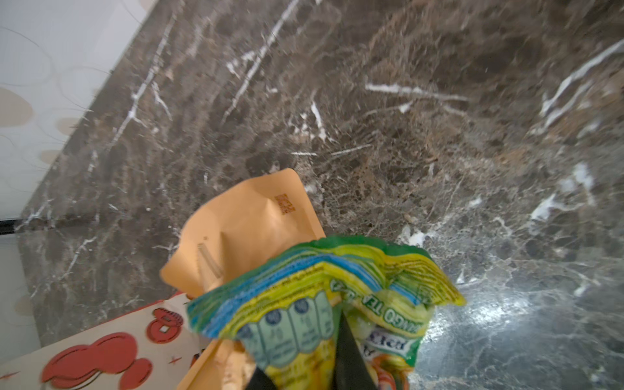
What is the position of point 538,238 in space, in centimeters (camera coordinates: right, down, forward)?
(16.6, 3.1, 16.0)

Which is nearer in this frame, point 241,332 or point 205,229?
point 241,332

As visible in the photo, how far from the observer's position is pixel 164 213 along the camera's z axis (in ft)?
1.091

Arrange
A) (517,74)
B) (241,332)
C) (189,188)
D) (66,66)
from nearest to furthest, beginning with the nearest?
(241,332), (517,74), (189,188), (66,66)

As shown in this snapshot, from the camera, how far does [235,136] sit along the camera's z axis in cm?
27.2

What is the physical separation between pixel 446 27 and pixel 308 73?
0.409ft

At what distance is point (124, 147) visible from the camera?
0.371 meters

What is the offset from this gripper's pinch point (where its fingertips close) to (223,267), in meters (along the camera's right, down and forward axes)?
(-0.068, 0.005, 0.078)

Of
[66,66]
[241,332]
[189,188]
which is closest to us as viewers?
[241,332]

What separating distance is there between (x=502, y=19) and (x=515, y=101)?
0.059m

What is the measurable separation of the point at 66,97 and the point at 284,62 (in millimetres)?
484

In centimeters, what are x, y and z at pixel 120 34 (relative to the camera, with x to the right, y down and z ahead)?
(-32.9, -25.4, 37.5)

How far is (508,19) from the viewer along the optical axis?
0.163m

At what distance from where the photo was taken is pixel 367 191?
0.209 metres

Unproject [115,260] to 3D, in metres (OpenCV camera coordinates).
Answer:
(-0.356, 0.114, 0.394)

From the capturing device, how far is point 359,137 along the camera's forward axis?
0.210 meters

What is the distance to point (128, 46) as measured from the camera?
360 mm

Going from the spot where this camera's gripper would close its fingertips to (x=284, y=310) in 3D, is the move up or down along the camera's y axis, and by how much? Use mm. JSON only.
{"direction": "up", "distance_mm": 17}

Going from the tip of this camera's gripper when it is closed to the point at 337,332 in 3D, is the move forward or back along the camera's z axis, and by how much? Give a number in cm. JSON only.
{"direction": "back", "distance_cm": 2.5}

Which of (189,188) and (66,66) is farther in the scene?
(66,66)

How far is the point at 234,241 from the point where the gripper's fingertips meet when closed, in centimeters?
10.7

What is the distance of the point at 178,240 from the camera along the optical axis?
0.321 m

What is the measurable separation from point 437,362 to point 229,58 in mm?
374

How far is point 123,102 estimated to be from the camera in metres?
0.369

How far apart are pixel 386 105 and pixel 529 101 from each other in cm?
10.0

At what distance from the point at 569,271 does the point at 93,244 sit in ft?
2.179

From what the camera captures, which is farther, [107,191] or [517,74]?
[107,191]
